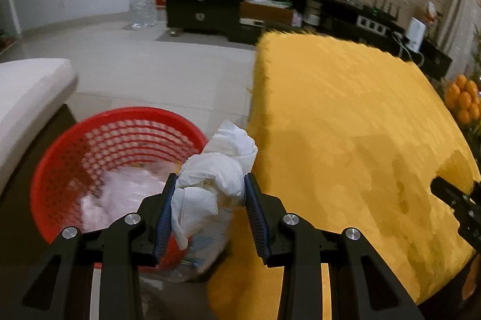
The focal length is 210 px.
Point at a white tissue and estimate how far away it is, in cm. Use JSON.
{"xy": [210, 181], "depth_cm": 10.5}
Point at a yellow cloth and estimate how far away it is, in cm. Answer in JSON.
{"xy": [351, 131], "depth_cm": 26.1}
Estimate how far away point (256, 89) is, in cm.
39.2
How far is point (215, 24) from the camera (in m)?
1.31
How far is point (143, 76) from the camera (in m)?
1.07
